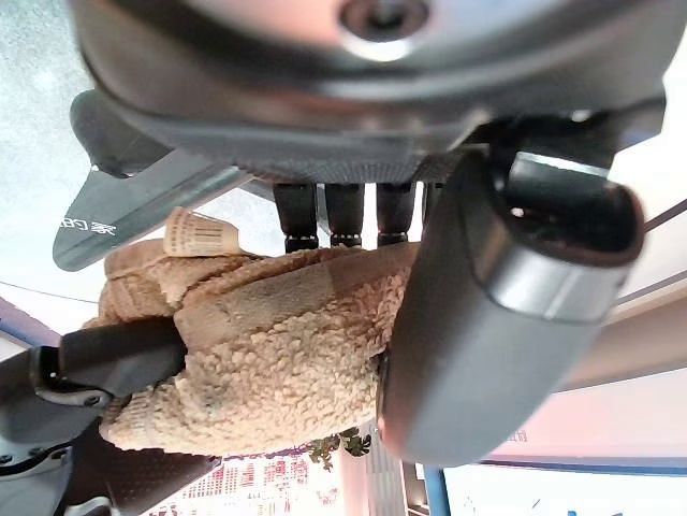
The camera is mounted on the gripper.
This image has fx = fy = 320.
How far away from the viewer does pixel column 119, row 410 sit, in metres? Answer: 0.12 metres from the camera.
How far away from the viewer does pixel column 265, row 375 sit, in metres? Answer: 0.10 metres from the camera.
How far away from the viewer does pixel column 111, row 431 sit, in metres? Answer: 0.12 metres from the camera.
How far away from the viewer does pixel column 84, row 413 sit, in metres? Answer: 0.12 metres from the camera.
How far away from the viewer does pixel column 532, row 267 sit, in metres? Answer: 0.04 metres from the camera.
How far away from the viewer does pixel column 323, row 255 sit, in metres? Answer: 0.12 metres from the camera.
